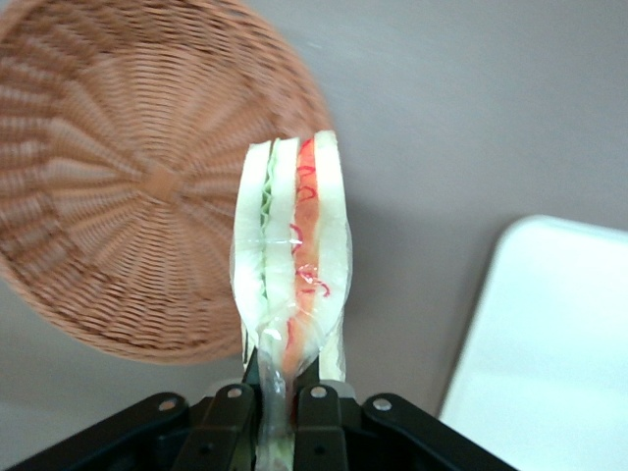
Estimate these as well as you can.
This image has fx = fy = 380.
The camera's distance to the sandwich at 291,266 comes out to 6.3 in.
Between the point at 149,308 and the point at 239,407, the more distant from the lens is the point at 149,308.
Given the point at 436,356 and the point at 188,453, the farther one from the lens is the point at 436,356.
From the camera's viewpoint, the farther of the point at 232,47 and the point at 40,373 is the point at 40,373.
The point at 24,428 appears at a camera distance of 16.3 in.
